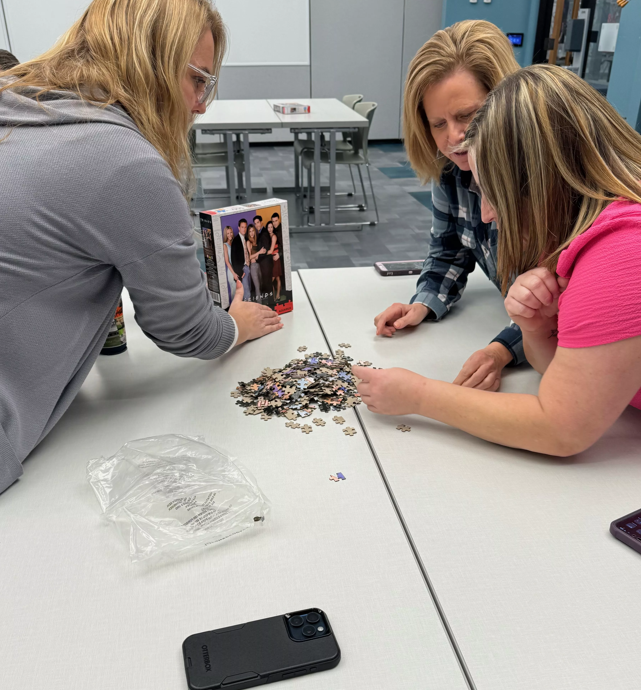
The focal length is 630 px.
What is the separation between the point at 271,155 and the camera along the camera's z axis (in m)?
8.29

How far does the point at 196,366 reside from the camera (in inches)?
59.4

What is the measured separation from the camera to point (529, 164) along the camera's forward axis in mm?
1078

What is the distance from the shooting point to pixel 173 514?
1.00m

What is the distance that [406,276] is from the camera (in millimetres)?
2060

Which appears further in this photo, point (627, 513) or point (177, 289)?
point (177, 289)

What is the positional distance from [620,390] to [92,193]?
3.06 ft

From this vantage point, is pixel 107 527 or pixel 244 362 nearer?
pixel 107 527

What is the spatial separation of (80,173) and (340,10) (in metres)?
8.13

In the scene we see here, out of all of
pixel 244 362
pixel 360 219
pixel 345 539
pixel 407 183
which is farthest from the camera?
pixel 407 183

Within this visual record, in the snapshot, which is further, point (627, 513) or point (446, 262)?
point (446, 262)

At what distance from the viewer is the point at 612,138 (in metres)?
1.09

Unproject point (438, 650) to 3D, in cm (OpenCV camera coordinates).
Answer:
(15, 38, 79)

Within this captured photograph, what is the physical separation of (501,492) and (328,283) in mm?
1077

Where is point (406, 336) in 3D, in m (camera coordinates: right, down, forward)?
(0.22, -0.02, 1.64)

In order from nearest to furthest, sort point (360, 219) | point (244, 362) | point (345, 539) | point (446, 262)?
point (345, 539) → point (244, 362) → point (446, 262) → point (360, 219)

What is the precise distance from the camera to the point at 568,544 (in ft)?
3.14

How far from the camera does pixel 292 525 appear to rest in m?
1.00

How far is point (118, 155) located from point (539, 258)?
785mm

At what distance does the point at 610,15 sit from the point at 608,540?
652 cm

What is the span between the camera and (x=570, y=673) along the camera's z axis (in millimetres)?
765

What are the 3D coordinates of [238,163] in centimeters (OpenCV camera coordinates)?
(-75, -166, 575)

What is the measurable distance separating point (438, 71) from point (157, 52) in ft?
2.26
